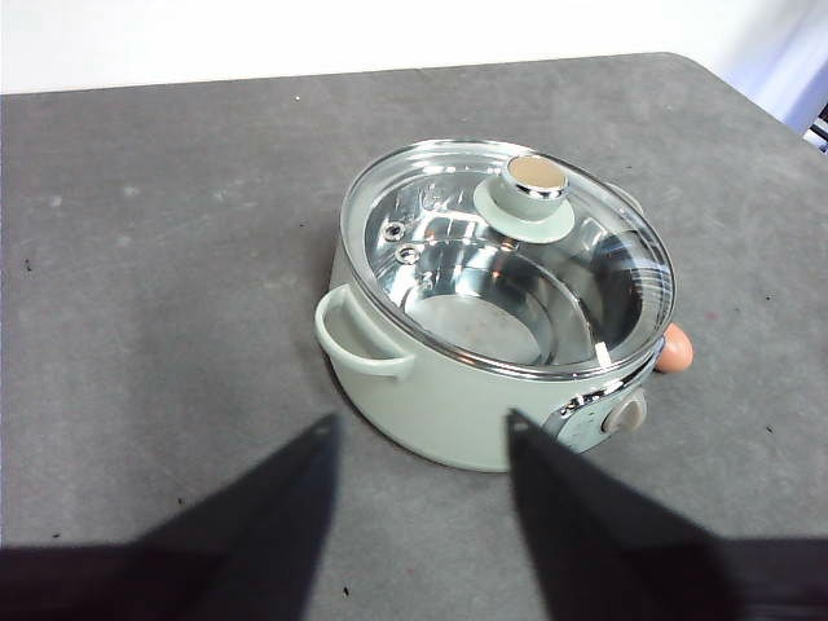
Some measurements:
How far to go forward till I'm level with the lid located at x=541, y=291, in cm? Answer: 37.0 cm.
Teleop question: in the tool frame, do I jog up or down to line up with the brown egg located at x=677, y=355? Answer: Down.
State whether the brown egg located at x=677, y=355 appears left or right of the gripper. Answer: Right.
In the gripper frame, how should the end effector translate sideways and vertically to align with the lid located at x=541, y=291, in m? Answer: 0.102 m right / 0.091 m down.
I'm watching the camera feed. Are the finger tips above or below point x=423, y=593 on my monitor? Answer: Above.
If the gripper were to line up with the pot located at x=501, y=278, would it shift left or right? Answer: Right.
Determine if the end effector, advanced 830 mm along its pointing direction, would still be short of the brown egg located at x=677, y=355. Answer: No.
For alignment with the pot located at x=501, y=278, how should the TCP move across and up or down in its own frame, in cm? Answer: 6.8 cm right / 8.3 cm down.
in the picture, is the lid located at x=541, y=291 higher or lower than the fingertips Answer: Higher.
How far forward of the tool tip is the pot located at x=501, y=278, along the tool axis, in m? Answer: 0.380 m.
